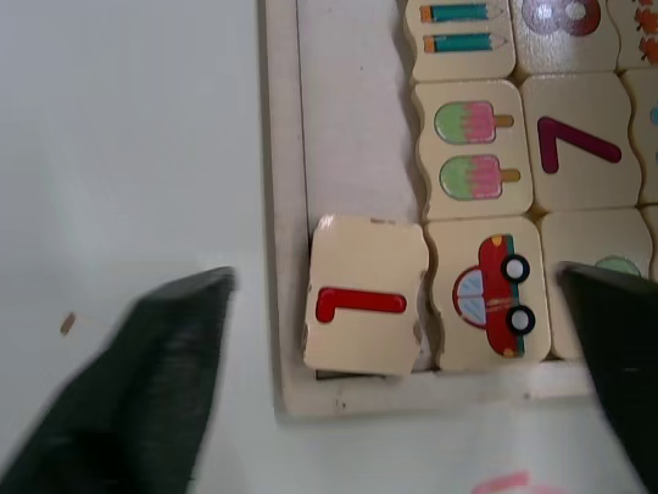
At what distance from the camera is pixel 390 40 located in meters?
0.12

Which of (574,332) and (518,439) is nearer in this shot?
(574,332)

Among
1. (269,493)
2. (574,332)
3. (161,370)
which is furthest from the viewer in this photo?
(269,493)

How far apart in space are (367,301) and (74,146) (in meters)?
0.08

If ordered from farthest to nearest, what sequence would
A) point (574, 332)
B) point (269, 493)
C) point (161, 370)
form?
point (269, 493)
point (574, 332)
point (161, 370)

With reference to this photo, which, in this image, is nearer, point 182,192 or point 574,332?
point 574,332

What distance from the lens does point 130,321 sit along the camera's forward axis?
0.07 m

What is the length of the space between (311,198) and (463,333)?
5.0 cm

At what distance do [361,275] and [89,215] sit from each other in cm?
6.9

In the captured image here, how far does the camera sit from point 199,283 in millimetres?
89

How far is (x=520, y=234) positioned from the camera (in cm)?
11.7

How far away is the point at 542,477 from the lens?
116 mm

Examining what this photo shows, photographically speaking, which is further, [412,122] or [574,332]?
[412,122]

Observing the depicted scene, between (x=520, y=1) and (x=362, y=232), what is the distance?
7.5 centimetres

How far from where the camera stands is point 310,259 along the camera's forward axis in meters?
0.12

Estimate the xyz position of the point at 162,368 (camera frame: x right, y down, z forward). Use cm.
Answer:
(-2.3, 1.7, 7.0)

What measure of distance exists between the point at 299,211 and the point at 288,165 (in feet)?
0.04

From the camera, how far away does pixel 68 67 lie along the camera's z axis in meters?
0.13

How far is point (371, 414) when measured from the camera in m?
0.12

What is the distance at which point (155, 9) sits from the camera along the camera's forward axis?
128mm

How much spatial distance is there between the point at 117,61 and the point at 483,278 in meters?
0.11

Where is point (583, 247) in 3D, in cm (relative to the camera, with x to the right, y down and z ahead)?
(6.3, 0.0, 11.7)

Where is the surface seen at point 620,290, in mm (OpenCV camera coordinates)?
(48, 7, 77)
